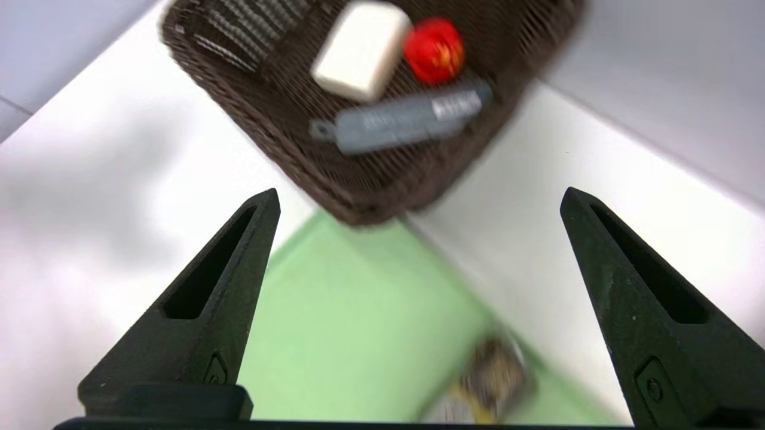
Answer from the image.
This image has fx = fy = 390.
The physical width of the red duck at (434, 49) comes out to 4.6 centimeters.
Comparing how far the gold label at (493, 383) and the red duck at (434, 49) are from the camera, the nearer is the gold label.
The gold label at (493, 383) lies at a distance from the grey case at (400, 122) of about 19.5 centimeters.
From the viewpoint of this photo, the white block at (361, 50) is 32.6 centimeters away.
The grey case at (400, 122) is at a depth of 30.3 centimeters.
